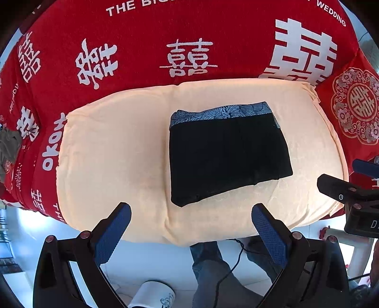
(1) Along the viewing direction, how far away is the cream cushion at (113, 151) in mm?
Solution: 430 mm
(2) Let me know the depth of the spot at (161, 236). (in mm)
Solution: 391 mm
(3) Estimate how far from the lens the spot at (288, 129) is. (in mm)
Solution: 396 mm
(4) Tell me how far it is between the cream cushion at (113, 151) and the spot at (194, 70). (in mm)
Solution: 390 mm
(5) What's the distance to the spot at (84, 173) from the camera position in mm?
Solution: 414 mm
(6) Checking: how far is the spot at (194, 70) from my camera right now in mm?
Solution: 443 mm
